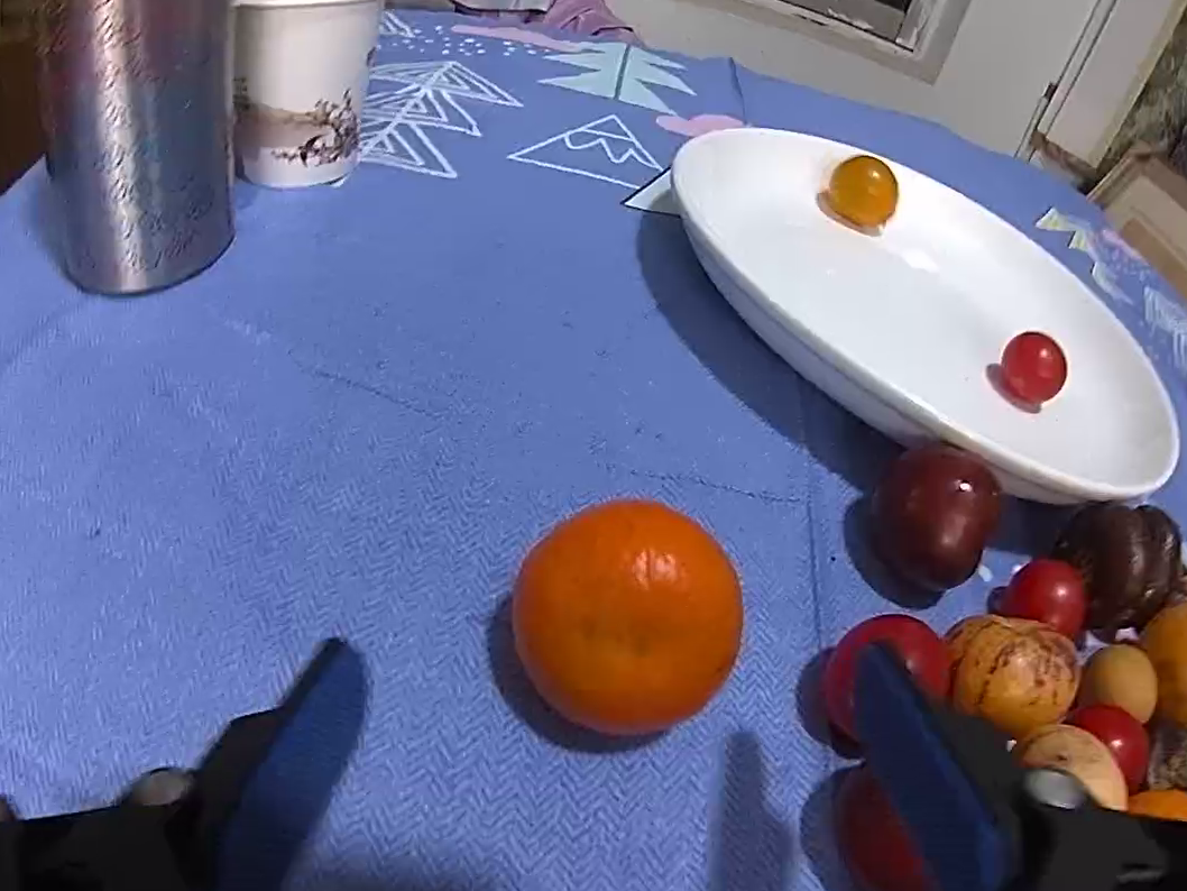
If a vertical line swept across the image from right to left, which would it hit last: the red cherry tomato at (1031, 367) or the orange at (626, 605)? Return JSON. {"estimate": "the orange"}
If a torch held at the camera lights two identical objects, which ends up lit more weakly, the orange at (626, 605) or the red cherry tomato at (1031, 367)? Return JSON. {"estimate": "the red cherry tomato"}
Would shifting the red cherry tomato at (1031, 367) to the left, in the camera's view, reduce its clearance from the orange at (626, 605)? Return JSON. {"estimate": "yes"}
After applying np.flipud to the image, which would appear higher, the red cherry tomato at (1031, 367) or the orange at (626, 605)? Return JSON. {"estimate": "the orange"}
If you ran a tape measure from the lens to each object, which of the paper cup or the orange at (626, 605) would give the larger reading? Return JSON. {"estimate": "the paper cup"}
